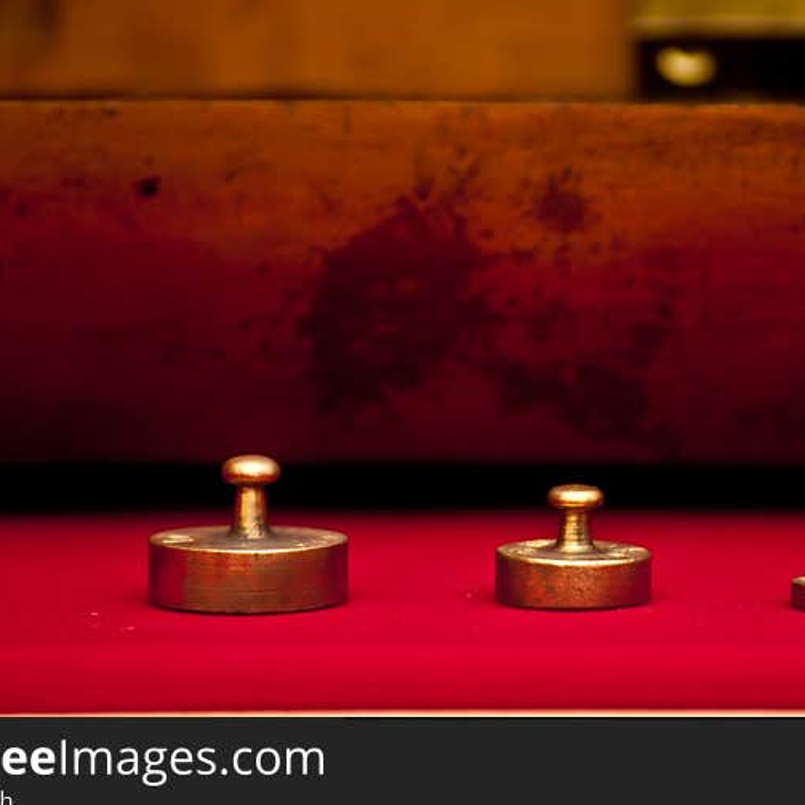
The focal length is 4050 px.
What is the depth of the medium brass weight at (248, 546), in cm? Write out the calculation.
Edge pixels: (148, 542), (348, 542)
Physical span ≈ 2.4 cm
Span in the image = 348 − 148 = 200 px
Depth = focal length × physical span / span in the image = 4050 × 2.4 / 200 = 48.6 cm
